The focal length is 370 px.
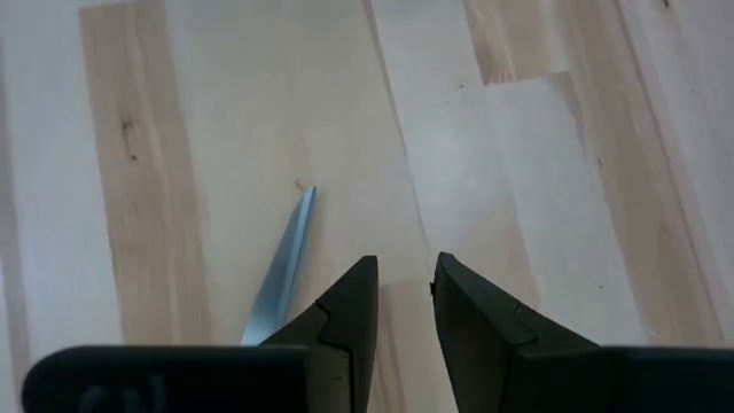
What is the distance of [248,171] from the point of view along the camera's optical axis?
16.7 centimetres

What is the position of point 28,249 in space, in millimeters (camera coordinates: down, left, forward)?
(18, 148, 160)

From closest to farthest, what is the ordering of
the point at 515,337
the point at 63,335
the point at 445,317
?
the point at 515,337 → the point at 445,317 → the point at 63,335

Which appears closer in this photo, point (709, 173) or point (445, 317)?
point (445, 317)

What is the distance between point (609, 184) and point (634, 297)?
53 millimetres

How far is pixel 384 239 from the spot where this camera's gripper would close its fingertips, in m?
0.057

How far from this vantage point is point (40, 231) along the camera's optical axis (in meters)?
0.161

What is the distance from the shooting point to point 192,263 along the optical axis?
161 millimetres

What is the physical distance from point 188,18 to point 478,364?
192 millimetres

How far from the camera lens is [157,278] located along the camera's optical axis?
0.160 metres

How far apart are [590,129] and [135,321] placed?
0.224 metres

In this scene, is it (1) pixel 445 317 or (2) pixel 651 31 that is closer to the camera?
(1) pixel 445 317

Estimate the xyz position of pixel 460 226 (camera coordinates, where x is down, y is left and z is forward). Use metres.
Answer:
(0.008, -0.042, 0.167)

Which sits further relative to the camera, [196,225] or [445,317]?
[196,225]

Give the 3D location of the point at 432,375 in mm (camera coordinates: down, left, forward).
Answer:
(72, -28, 159)

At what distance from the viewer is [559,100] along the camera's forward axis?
177mm

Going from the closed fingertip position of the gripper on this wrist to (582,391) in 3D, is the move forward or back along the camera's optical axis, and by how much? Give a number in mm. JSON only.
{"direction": "back", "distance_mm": 67}

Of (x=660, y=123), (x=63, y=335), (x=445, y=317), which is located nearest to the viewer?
(x=445, y=317)

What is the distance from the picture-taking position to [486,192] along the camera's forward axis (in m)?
0.170

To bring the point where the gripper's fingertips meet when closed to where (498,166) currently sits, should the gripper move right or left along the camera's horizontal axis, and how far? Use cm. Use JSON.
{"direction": "right", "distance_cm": 5.0}

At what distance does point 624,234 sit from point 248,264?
6.75 inches

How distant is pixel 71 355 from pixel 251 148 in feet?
0.467

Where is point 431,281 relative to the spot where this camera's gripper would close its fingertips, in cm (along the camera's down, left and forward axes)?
(1.4, -1.8, 5.5)

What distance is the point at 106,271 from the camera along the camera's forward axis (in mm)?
160

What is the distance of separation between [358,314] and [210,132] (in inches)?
5.28

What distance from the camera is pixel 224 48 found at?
0.174 m

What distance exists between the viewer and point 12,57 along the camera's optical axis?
17.0 cm
